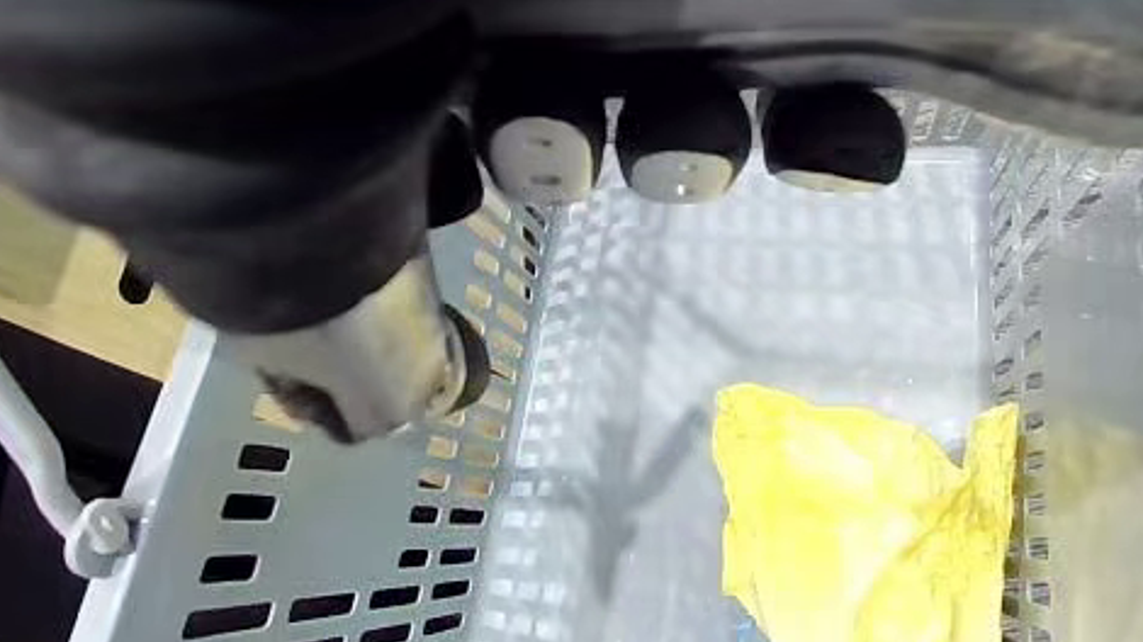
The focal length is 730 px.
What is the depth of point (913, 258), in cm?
30.5
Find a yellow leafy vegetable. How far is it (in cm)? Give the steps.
Location: (864, 555)
Endpoints: (721, 577), (1003, 577)
Span in pixels = 1003 - 721 = 282 px
Real span ≈ 9.4 cm
Distance from the camera = focal length · real span / span in pixels = 730 · 9.4 / 282 = 24.3 cm
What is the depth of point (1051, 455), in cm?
20.5
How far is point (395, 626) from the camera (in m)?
0.28
